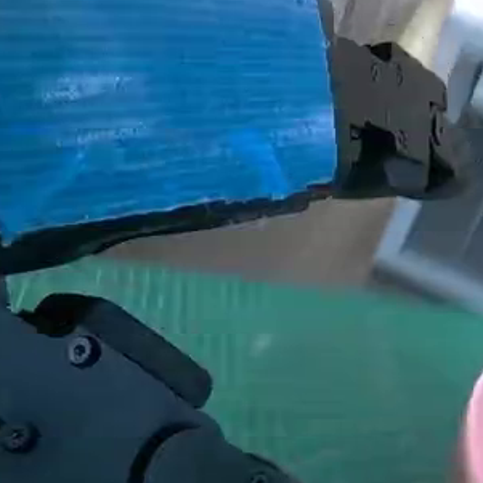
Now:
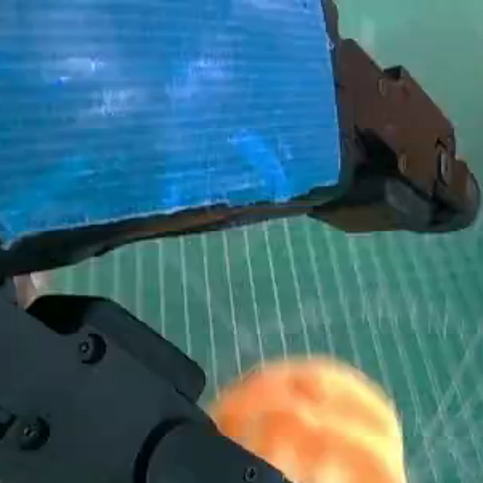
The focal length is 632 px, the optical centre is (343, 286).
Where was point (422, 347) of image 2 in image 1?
out of view
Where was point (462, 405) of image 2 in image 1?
out of view
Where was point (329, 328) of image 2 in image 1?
out of view
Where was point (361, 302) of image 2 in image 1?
out of view
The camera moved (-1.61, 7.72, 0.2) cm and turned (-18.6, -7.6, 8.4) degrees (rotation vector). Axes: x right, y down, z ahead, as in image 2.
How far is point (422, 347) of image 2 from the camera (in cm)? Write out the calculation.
Match in image 1: out of view, so can't triangulate
Depth by eye ~ 24.6 cm
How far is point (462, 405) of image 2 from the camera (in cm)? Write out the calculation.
Match in image 1: out of view, so can't triangulate
Depth by eye ~ 23.5 cm
